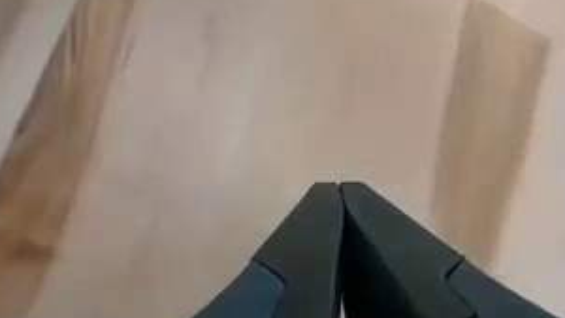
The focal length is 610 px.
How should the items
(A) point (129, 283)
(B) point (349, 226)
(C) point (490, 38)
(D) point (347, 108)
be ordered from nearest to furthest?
(B) point (349, 226) → (A) point (129, 283) → (D) point (347, 108) → (C) point (490, 38)

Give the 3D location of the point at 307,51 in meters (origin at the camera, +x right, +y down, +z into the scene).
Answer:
(0.006, -0.026, 0.148)

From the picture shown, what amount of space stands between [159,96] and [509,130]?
0.318ft

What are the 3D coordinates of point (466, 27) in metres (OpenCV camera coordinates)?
(0.052, -0.037, 0.169)

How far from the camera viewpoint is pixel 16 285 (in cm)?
11.6

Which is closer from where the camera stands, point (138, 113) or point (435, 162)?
point (138, 113)

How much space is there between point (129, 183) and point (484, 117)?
97 mm

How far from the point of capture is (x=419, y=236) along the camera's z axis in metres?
0.082

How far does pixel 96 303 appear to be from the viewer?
4.76 inches

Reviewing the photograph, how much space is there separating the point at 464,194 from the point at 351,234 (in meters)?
0.082

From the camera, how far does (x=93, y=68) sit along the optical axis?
0.416 feet

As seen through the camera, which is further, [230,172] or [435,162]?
[435,162]

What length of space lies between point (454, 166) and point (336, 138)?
0.035 meters

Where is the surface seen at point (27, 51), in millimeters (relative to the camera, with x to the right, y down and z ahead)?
(-52, -22, 122)

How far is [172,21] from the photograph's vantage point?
13.5cm

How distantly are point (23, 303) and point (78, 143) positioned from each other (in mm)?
32

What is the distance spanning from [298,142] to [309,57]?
21mm

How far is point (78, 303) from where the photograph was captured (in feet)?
0.393

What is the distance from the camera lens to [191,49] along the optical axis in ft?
0.446

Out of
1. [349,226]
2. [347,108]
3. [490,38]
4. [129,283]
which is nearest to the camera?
[349,226]

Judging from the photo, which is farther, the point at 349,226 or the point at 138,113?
the point at 138,113

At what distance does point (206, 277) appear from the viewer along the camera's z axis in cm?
13.0

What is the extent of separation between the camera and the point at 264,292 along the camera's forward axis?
0.067m
